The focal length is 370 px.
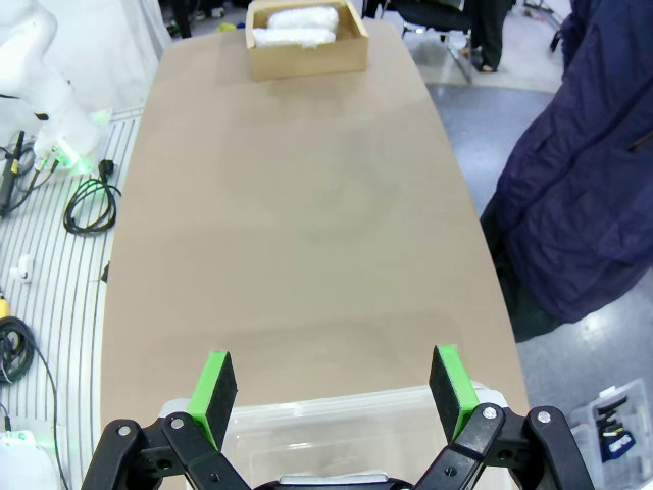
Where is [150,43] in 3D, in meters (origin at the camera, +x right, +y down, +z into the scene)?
(-1.013, -1.196, 1.724)

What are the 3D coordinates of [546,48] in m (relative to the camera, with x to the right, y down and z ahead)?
(1.896, -1.768, 2.484)

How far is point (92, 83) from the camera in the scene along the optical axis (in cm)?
157.2

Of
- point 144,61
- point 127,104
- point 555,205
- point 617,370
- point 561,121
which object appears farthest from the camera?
point 127,104

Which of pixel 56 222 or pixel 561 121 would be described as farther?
pixel 56 222

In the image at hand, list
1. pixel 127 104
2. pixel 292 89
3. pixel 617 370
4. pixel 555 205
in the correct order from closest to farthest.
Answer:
pixel 555 205
pixel 292 89
pixel 617 370
pixel 127 104

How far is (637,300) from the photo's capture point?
4.864 ft

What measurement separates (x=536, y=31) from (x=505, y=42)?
2.063ft

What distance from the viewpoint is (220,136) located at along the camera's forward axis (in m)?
0.64

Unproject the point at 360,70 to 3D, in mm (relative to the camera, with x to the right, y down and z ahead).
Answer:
(71, -390, 733)

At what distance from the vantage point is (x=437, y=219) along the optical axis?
56.5cm

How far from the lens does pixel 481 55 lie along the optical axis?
2.19m

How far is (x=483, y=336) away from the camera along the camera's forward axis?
1.573 feet

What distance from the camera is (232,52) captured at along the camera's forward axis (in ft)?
2.55

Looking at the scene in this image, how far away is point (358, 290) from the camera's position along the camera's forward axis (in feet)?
1.68

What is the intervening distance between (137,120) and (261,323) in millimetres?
715

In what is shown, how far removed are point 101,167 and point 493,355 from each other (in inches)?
34.64

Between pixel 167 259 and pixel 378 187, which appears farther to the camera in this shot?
pixel 378 187

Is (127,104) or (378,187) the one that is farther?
(127,104)

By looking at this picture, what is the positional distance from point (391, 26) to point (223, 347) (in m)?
0.86

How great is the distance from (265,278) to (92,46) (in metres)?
1.75

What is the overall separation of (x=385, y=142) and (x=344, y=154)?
0.08 metres

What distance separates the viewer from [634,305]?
4.822 feet
